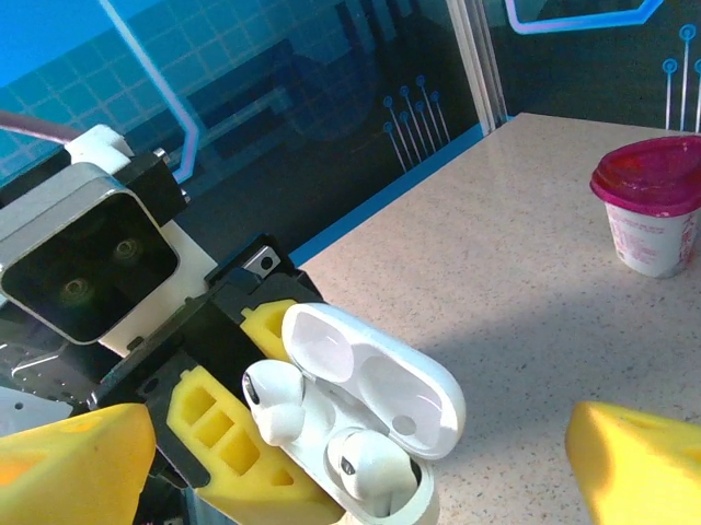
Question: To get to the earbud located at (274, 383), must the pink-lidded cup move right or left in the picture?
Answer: Left.

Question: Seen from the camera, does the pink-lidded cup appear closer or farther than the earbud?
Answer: Farther.

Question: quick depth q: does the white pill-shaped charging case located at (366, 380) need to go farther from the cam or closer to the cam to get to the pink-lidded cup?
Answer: Farther.

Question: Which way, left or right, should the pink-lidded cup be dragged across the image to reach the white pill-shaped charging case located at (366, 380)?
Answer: Left.

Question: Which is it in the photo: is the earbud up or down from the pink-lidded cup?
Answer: Down.

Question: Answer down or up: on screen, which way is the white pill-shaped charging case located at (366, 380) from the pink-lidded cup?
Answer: Down.

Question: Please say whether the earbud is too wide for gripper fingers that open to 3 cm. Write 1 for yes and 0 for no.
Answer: 0

